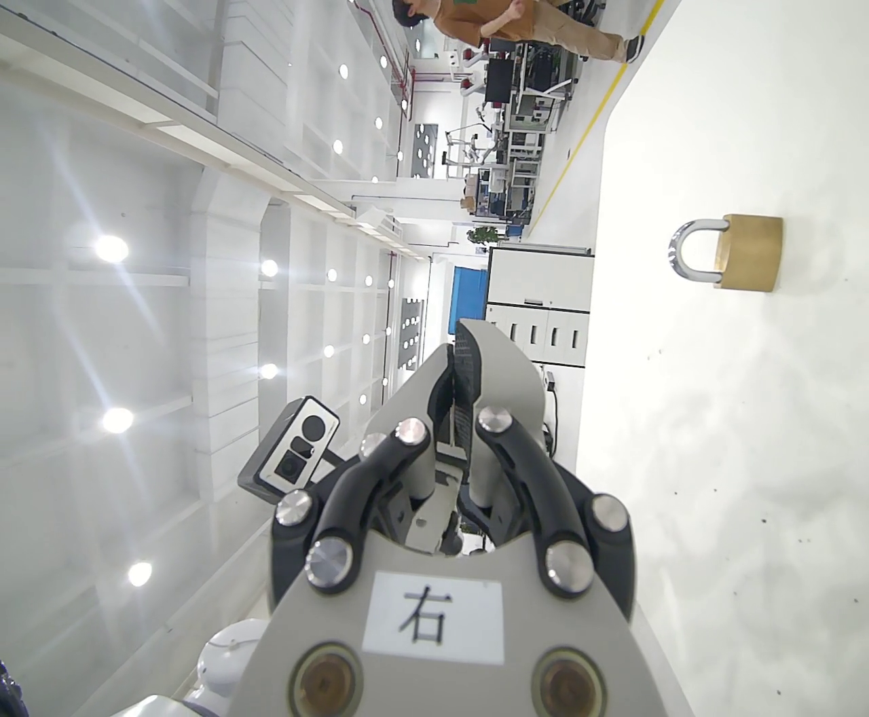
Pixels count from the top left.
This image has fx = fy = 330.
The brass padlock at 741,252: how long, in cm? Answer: 6.4
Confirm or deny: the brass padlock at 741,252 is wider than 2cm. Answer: yes
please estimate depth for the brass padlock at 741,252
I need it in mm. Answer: 177
